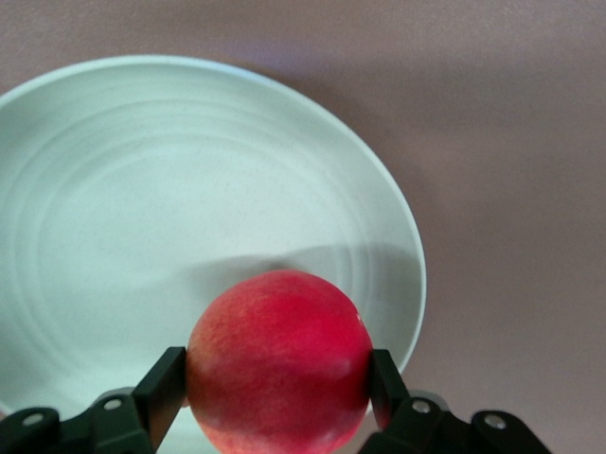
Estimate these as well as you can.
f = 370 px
Q1. Check whether the camera can see a deep red fruit.
A1. Yes

Q2. Quick one: depth of pixel (308, 178)? In cm, please. Tell me briefly.
A2. Looks like 17.3 cm.

